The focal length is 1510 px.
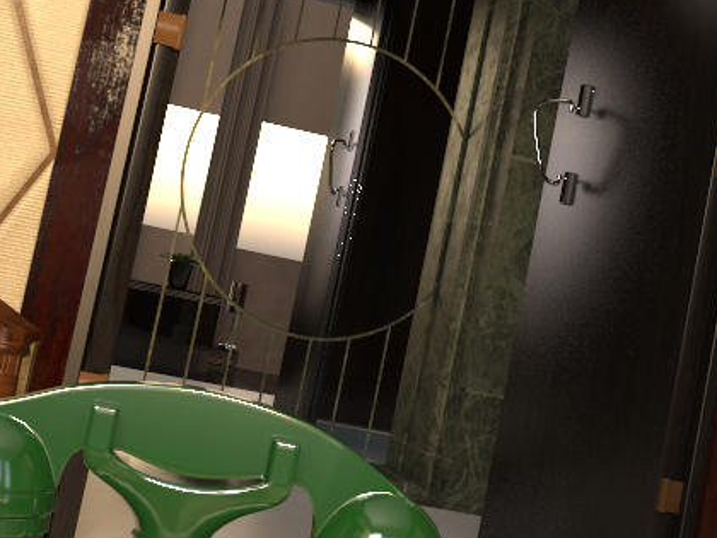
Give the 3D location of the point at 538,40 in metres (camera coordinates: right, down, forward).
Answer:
(0.54, -0.69, 4.51)

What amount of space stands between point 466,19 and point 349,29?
39 cm

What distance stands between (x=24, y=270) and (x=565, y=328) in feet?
4.75

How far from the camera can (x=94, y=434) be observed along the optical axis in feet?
1.71

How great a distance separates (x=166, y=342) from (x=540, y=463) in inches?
56.5

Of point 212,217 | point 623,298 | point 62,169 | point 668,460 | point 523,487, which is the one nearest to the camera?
point 62,169

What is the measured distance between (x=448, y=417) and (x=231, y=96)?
1164mm

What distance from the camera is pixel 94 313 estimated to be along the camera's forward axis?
2791 millimetres

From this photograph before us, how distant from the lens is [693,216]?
314 centimetres

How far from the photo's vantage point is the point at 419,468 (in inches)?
182

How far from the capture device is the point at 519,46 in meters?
4.58

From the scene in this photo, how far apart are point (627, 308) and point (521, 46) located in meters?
1.46

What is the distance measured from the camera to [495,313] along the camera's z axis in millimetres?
4500

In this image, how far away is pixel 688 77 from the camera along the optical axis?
3.25 m

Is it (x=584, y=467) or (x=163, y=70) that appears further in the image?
(x=584, y=467)

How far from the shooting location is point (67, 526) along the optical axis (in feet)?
9.15

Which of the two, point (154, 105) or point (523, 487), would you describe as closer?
point (154, 105)

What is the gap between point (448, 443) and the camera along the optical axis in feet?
14.9

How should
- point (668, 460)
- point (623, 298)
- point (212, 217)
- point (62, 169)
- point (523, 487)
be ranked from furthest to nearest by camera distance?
point (212, 217) → point (523, 487) → point (623, 298) → point (668, 460) → point (62, 169)

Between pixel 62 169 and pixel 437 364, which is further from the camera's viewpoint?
pixel 437 364

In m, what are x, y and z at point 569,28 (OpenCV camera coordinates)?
(0.64, -0.73, 4.53)

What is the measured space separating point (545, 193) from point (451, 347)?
3.03 ft

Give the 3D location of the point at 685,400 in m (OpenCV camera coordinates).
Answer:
(0.66, 0.26, 3.10)
